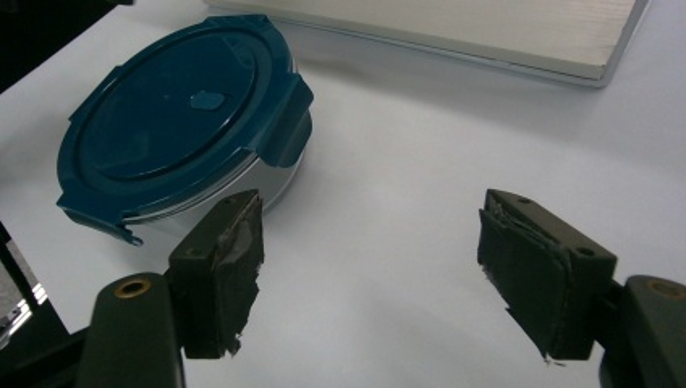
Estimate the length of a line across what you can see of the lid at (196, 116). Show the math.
Physical size ~ 13.8 cm
Edges: (62, 186), (292, 68)
Size in the image = sqrt((292 - 62)**2 + (186 - 68)**2) = 259 px
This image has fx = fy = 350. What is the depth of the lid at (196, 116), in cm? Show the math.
Distance = focal length * physical size / size in the image = 350 * 13.8 / 259 = 18.6 cm
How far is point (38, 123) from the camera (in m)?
0.362
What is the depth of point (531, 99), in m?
0.213
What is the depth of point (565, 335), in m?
0.071
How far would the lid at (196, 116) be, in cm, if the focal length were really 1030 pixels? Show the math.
Distance = focal length * physical size / size in the image = 1030 * 13.8 / 259 = 54.9 cm
